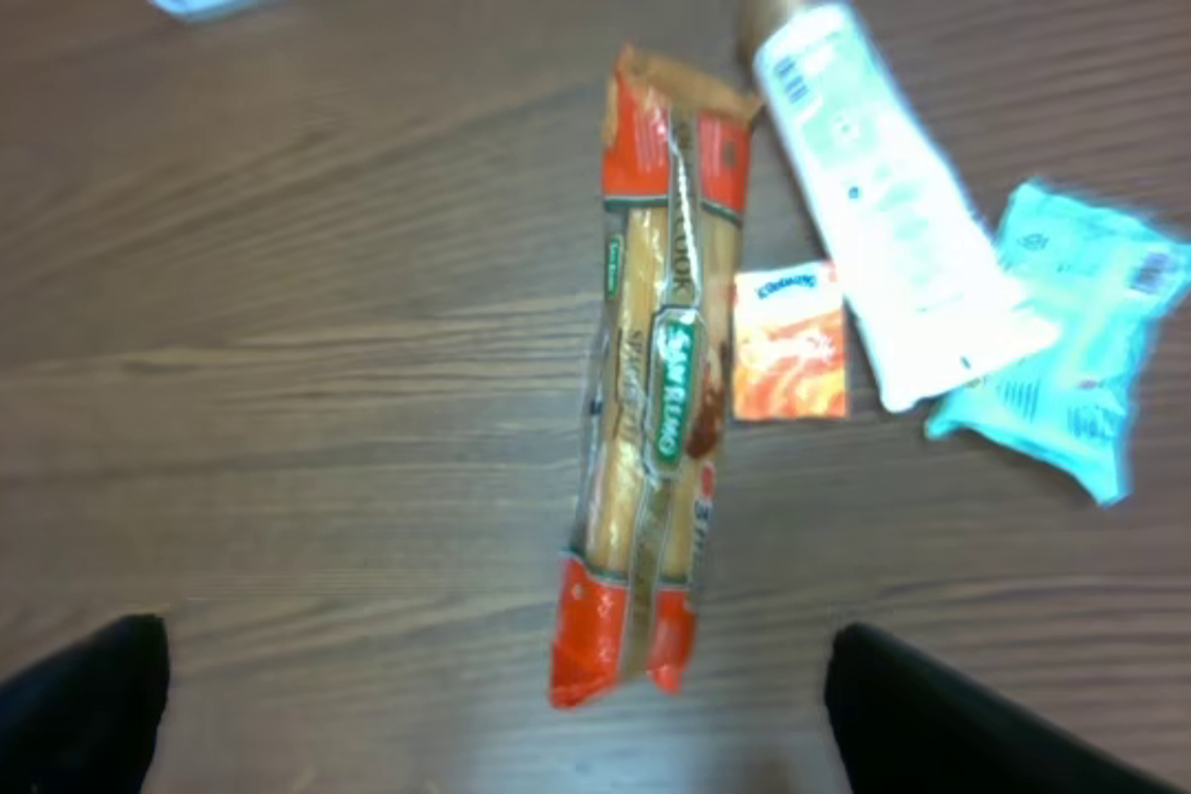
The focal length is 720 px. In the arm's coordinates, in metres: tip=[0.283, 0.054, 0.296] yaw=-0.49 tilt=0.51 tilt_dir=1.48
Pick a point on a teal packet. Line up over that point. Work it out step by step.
Teal packet: at (1106, 272)
Spot straight below the gripper: (614, 489)
Offset right in the picture ≈ 0.222 m
Offset up in the picture ≈ 0.100 m
Picture right, in the arm's axes = (cos(yaw), sin(yaw)) = (cos(-0.49), sin(-0.49)) = (0.882, -0.471)
Picture up, in the arm's axes = (-sin(yaw), cos(yaw)) = (0.471, 0.882)
Move = offset right × picture right + offset up × picture up = 0.222 × (0.882, -0.471) + 0.100 × (0.471, 0.882) = (0.243, -0.016) m
Target = tip + move = (0.283, 0.054) + (0.243, -0.016) = (0.526, 0.038) m
Length of the move = √(0.243² + (-0.016)²) = 0.244 m
Lined up to begin with (within 0.02 m)? 0.244 ≥ 0.02, so no
